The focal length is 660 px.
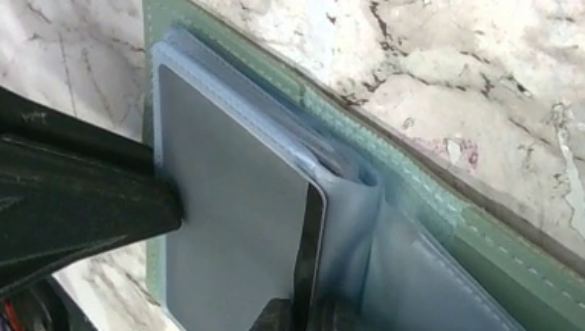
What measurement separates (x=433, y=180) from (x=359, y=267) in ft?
0.091

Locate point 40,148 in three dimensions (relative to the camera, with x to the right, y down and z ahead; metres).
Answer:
(-0.057, -0.003, 0.156)

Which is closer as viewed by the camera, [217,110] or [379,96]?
[379,96]

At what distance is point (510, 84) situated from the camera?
0.328 feet

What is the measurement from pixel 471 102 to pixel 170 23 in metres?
0.091

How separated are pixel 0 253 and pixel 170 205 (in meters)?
0.043

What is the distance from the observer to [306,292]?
138mm

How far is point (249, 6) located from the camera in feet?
0.473

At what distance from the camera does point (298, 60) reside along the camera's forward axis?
0.450ft

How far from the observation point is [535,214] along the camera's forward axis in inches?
4.06

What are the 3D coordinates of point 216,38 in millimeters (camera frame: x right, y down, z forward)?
(-17, -29, 156)

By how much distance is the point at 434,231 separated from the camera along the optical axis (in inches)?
4.66

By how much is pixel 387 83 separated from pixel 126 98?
10.9 cm

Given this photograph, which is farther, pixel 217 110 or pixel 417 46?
pixel 217 110

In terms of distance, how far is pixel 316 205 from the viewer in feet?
0.420

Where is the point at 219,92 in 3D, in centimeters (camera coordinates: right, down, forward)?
(-1.5, -1.5, 14.5)

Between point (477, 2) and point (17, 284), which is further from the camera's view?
point (17, 284)

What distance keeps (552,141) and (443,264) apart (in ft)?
0.102

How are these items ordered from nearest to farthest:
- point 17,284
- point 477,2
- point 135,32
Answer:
1. point 477,2
2. point 17,284
3. point 135,32

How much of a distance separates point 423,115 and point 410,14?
0.017 metres

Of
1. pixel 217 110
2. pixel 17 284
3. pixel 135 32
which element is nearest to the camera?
pixel 217 110

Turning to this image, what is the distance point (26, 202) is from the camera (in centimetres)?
15.4

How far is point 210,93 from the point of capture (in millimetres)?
147
